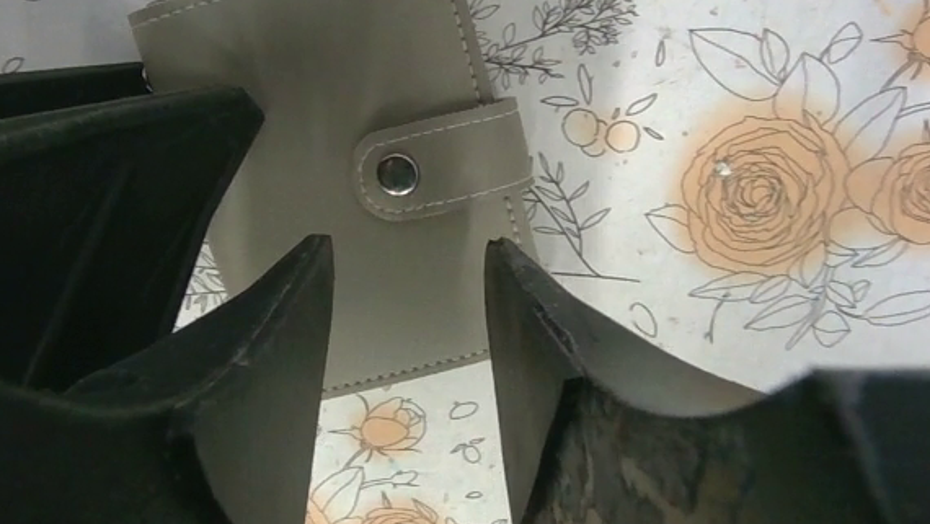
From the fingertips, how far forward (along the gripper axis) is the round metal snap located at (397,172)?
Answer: Approx. 2.1 centimetres
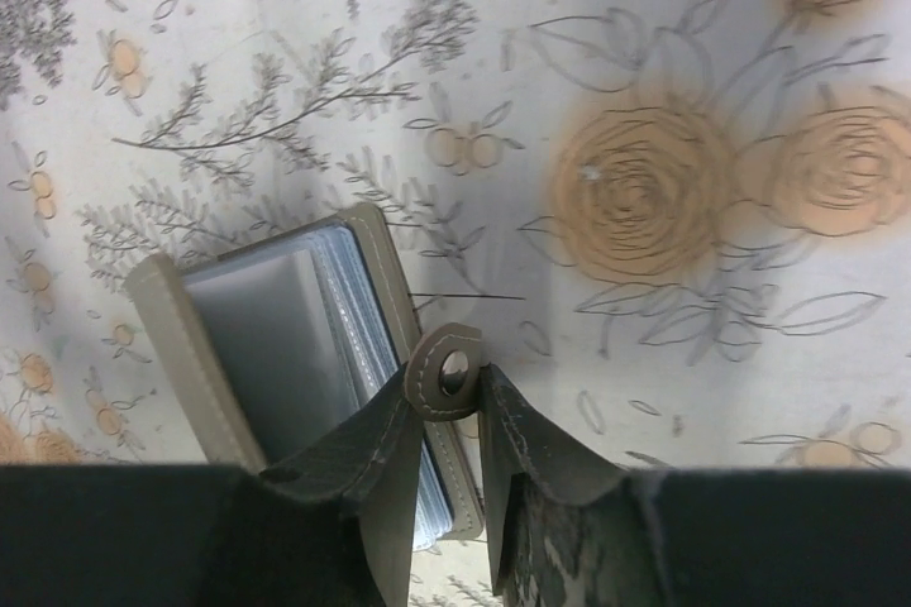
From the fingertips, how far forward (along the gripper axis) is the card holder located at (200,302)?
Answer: Approx. 1.9 centimetres
